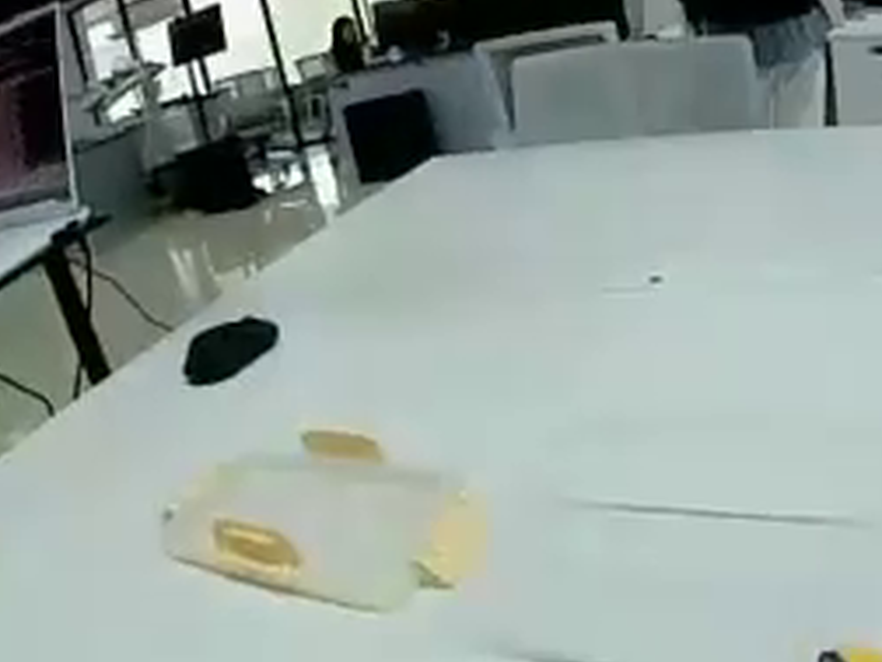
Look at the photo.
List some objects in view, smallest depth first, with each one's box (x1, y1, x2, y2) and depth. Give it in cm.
clear plastic tray: [164, 455, 466, 609]; 40.7 cm
black computer mouse: [182, 315, 280, 385]; 66.3 cm
white office chair: [514, 39, 763, 147]; 112.5 cm
white office chair: [476, 21, 616, 133]; 215.3 cm
computer monitor: [168, 4, 228, 67]; 471.5 cm

